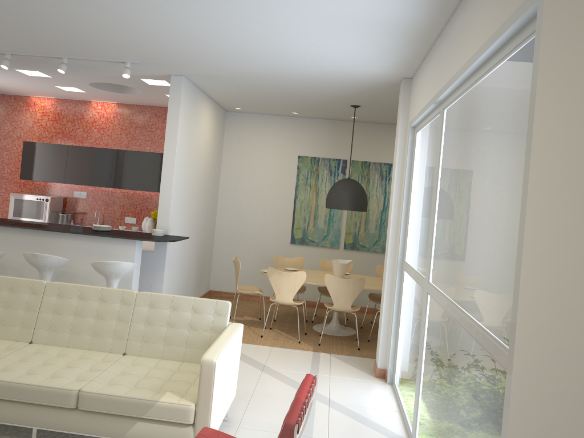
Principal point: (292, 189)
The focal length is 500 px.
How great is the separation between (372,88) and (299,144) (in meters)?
2.76

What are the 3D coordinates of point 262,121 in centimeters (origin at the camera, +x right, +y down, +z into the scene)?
(-50, -117, 867)

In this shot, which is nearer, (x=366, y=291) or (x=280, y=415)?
(x=280, y=415)

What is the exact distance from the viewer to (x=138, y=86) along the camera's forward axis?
7.28 metres

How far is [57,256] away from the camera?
5675mm

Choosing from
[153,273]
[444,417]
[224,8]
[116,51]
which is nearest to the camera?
[444,417]

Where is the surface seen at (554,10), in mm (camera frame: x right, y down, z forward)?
(916, -623, 1761)

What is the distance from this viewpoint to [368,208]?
27.8 ft

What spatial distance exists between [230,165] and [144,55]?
343cm

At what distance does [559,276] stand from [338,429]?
119 inches

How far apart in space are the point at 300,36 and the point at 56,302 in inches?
119

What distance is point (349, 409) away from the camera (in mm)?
4452

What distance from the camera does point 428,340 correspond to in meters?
3.68

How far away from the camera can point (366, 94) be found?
6.41m

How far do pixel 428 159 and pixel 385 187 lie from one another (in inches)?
162

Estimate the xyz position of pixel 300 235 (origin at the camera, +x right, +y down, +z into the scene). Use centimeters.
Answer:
(15, 79, 854)

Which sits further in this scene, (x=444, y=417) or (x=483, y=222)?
(x=444, y=417)

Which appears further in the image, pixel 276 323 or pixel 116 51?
pixel 276 323

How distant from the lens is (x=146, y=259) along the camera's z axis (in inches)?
245

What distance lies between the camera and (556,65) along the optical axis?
1.70m

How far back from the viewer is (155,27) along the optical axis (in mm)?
4458

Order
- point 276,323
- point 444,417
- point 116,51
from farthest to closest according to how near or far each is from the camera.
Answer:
point 276,323
point 116,51
point 444,417

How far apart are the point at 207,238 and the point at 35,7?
471cm
